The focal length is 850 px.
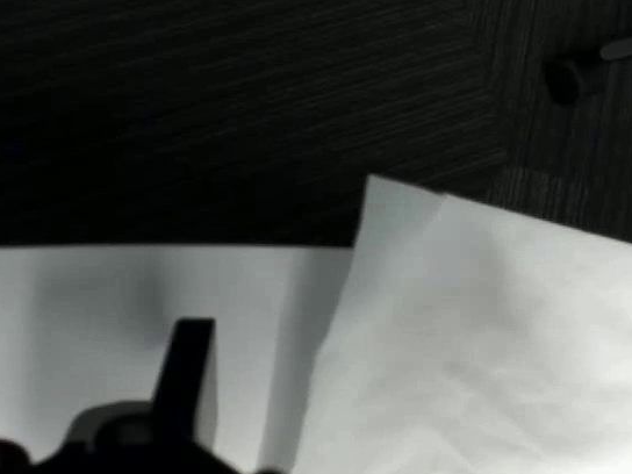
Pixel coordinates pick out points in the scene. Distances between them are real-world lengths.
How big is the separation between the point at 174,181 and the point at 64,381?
771 mm

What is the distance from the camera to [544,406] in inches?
8.24

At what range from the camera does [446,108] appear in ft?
3.431

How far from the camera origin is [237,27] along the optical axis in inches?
37.60

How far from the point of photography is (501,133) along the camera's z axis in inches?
42.15

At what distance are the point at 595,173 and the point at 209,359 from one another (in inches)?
41.30

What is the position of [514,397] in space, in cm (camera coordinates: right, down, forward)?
(4.7, 3.9, 20.6)

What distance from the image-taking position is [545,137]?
3.589 feet

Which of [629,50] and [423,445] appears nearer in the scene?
[423,445]

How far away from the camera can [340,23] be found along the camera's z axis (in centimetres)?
100.0

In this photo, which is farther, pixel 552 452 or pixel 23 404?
pixel 552 452

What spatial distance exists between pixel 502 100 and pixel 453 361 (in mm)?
918

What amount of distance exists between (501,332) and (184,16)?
0.798 meters

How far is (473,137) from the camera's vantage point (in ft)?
3.469

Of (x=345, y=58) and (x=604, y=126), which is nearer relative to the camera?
(x=345, y=58)

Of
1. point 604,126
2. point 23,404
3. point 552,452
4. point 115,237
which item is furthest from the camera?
point 604,126

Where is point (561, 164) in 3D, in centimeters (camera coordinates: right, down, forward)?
(31.1, -9.2, 110.1)

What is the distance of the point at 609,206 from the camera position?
1.125 m

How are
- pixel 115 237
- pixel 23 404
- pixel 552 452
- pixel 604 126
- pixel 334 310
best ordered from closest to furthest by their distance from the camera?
pixel 23 404, pixel 334 310, pixel 552 452, pixel 115 237, pixel 604 126

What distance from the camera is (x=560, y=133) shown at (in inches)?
43.35

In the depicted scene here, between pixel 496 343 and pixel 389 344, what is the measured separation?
2.8 cm

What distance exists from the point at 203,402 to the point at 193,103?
0.826 meters

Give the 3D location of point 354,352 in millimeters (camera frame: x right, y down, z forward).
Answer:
(9, 26, 191)
